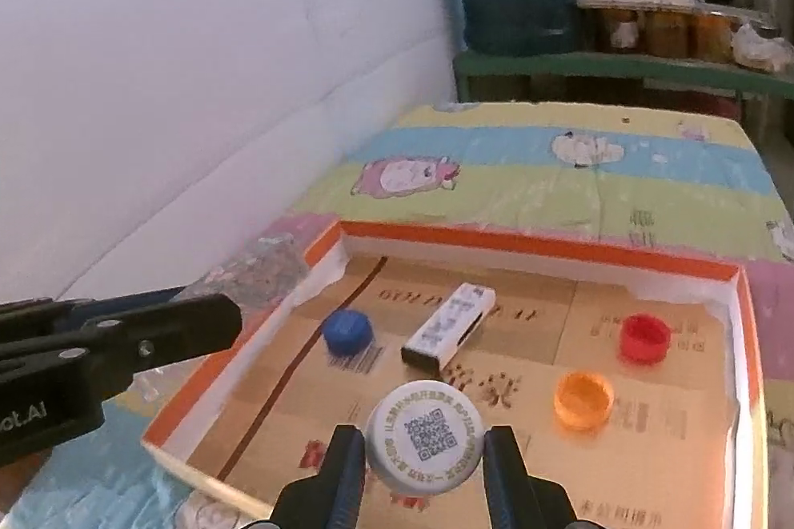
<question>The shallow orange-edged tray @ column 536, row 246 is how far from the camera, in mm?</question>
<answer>Maybe 325 millimetres.</answer>
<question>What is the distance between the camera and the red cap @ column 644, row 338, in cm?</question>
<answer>Approximately 26.8 centimetres.</answer>
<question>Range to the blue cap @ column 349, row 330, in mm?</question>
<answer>293 millimetres or so.</answer>
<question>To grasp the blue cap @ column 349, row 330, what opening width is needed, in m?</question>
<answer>Approximately 0.029 metres.</answer>
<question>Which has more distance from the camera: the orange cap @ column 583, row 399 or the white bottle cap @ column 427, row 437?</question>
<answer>The orange cap.</answer>
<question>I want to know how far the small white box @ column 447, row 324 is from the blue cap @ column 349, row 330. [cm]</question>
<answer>Close to 5.9 centimetres.</answer>
